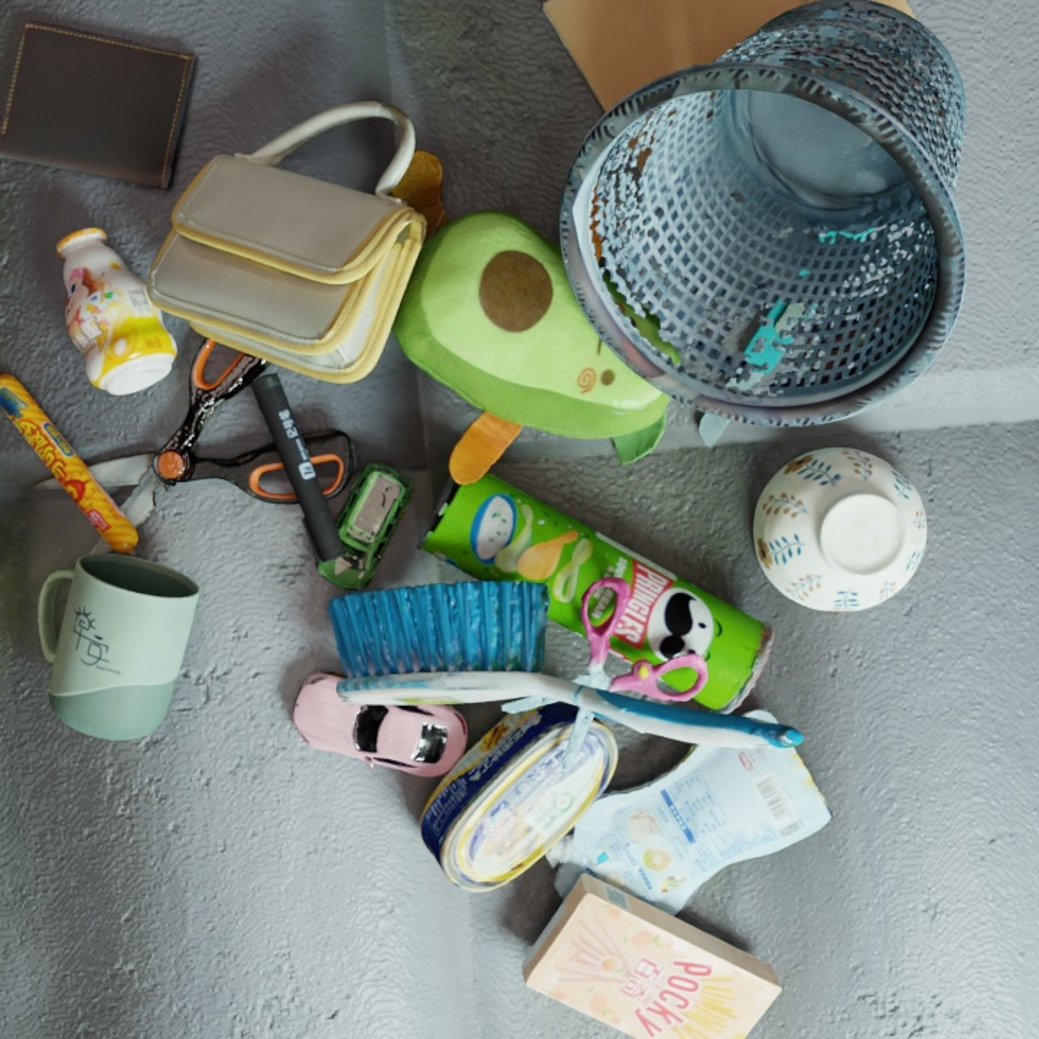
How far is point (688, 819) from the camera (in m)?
0.892
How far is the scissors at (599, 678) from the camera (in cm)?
84.9
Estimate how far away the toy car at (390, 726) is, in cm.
91.5
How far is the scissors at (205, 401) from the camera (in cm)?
91.5
